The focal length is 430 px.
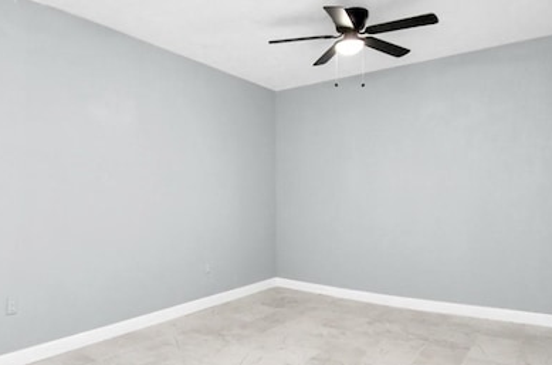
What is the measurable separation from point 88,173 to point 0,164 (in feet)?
2.44

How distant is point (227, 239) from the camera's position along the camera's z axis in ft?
17.2

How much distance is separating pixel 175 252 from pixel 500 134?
3.60 m

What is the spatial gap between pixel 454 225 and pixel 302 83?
259 centimetres

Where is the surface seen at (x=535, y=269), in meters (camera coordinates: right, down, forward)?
(2.53, 0.86, 4.50)

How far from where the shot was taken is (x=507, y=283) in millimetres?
4620

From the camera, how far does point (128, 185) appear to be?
3989mm

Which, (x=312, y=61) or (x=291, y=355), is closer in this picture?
(x=291, y=355)

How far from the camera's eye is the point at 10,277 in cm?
301

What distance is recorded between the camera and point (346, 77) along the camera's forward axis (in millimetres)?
5656

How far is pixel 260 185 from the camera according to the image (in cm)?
587

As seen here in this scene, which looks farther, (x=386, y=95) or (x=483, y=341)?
(x=386, y=95)

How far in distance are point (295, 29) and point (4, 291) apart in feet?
10.9

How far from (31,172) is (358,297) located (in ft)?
13.1

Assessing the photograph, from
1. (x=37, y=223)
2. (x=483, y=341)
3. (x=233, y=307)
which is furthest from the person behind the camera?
(x=233, y=307)

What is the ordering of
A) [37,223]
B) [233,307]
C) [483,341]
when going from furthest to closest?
[233,307], [483,341], [37,223]

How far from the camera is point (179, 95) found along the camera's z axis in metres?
4.63

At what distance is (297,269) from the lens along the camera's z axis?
594 cm

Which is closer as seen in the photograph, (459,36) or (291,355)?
(291,355)

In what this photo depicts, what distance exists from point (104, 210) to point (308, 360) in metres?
2.18

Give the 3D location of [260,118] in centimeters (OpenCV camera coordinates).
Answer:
(-24, -87, 592)

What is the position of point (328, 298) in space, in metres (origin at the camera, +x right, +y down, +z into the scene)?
(0.64, 1.47, 5.43)

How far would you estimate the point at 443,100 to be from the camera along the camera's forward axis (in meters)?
5.01
